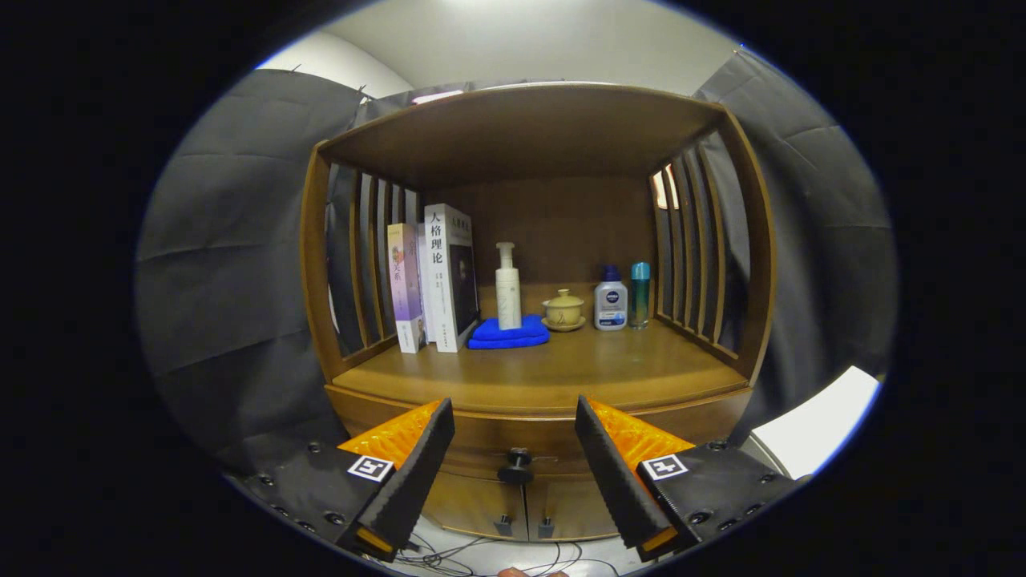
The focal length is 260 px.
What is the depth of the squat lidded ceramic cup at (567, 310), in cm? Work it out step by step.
Physical size ≈ 7.4 cm
Edge pixels: (543, 310), (583, 310)
Apparent size = 583 - 543 = 40 px
Depth = focal length * physical size / apparent size = 260 * 7.4 / 40 = 48.1 cm
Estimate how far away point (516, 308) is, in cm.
46.1
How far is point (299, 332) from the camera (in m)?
0.618
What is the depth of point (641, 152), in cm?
33.8
